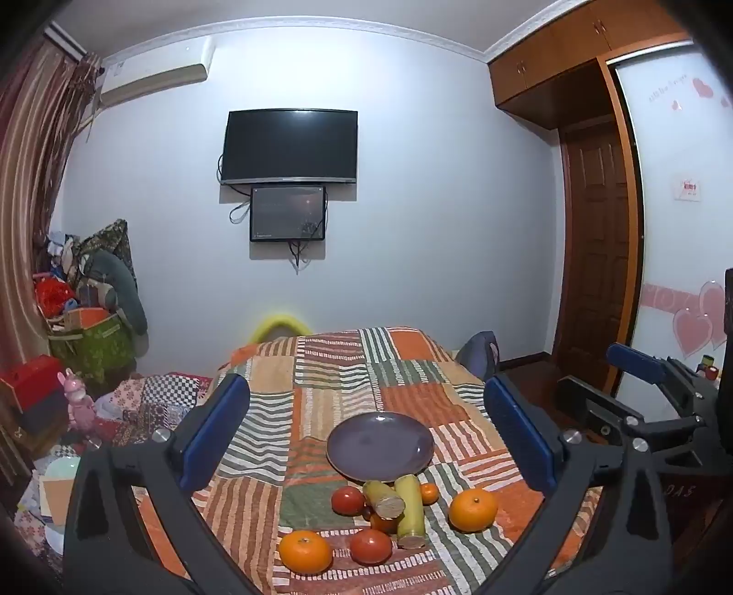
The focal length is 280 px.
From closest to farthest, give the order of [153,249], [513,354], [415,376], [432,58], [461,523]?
1. [461,523]
2. [415,376]
3. [153,249]
4. [432,58]
5. [513,354]

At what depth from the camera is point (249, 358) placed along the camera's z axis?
717 mm

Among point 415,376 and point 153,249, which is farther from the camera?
point 153,249

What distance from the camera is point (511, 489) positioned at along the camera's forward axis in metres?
0.317

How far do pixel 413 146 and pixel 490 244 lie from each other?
812mm

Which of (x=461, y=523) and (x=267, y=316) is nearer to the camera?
(x=461, y=523)

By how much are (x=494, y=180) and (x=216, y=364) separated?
6.979 feet

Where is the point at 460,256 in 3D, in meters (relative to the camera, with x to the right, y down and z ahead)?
(0.583, -0.248, 1.703)

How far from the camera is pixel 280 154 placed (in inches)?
50.02

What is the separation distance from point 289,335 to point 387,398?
0.997 m

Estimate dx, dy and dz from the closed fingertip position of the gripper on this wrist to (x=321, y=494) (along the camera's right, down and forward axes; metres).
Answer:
(-0.070, 0.270, 0.219)

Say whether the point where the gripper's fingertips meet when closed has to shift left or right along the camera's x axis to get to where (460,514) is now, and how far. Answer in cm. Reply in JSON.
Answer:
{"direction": "right", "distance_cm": 11.8}

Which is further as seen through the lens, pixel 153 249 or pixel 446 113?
pixel 446 113

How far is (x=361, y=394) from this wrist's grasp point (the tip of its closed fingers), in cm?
55.0

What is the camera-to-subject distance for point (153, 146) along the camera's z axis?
111.2 centimetres

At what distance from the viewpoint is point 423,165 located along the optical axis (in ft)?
5.044

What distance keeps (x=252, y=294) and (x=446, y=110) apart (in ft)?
5.424

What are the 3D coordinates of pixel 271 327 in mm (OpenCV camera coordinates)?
(-521, 175, 1468)

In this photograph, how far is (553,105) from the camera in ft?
4.299

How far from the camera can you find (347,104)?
4.460ft

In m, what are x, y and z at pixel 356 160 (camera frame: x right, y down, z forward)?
(-0.059, -0.717, 1.377)

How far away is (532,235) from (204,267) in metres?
2.214

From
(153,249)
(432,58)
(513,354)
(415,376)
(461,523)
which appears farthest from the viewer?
(513,354)

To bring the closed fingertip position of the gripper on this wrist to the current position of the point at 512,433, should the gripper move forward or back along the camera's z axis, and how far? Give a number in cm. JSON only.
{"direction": "back", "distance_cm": 4.6}

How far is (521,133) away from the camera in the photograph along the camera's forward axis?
1.668 metres

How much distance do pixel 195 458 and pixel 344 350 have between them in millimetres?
773

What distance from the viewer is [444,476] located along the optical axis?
14.78 inches
